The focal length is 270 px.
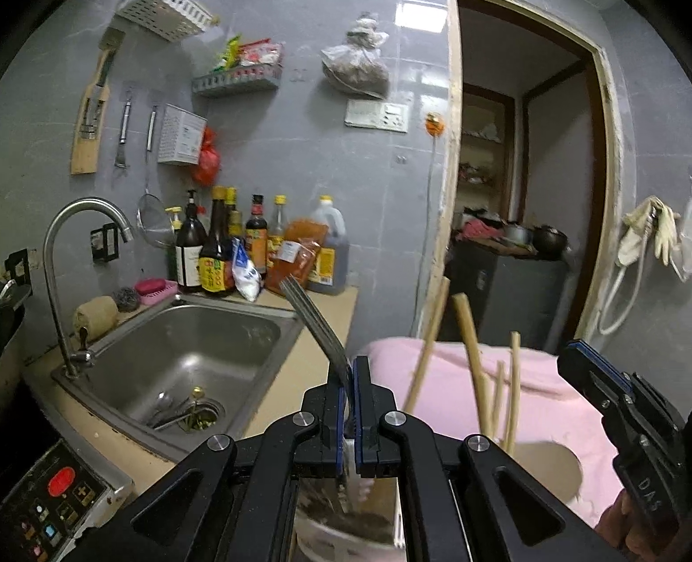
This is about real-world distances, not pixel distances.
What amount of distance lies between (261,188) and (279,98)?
28.9cm

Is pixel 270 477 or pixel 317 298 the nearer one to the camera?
pixel 270 477

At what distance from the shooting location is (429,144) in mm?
668

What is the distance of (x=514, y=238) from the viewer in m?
1.302

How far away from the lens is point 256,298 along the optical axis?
63.2 cm

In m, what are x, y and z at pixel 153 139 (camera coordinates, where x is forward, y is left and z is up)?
(0.491, 0.482, 0.365)

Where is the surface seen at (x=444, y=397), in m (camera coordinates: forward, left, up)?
(0.342, -0.140, -0.163)

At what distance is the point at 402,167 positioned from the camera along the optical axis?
2.279 ft

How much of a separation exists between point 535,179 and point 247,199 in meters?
1.770

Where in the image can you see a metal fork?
(314, 323)

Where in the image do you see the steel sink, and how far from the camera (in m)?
(121, 359), 0.370 m

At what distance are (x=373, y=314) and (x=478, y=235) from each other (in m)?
1.241

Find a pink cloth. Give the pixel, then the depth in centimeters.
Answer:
[547, 394], 33.0 centimeters

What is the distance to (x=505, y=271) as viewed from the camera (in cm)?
108.0

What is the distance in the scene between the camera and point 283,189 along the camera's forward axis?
2.429 feet

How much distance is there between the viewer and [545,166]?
1.293 metres

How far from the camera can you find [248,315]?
1.825 feet

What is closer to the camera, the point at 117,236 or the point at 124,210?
the point at 117,236

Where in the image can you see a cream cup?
(565, 466)

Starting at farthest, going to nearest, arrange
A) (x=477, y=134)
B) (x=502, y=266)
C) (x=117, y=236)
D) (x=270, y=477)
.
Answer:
(x=477, y=134)
(x=502, y=266)
(x=117, y=236)
(x=270, y=477)

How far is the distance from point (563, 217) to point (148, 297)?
1830 millimetres
